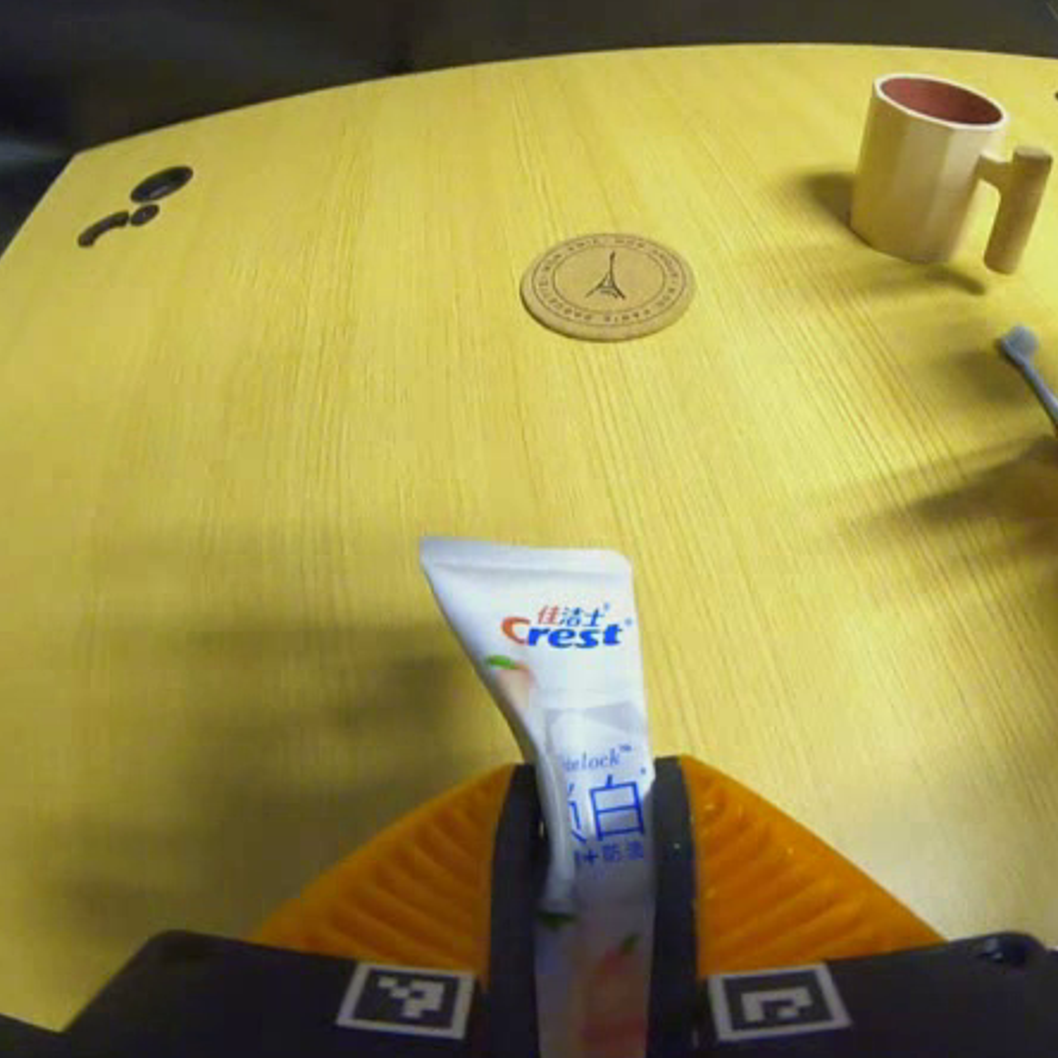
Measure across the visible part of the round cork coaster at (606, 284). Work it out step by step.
Real size: about 8.7 cm
Edges: (520, 288), (692, 288)
Size in the image = 692 - 520 = 172 px
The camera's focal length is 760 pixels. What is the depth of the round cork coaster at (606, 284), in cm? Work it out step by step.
Depth = focal length * real size / size in the image = 760 * 8.7 / 172 = 38.4 cm
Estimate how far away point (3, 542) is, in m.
0.272
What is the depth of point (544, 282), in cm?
38.3
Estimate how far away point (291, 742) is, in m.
0.224
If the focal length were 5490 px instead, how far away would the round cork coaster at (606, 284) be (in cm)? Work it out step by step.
Depth = focal length * real size / size in the image = 5490 * 8.7 / 172 = 277.7 cm
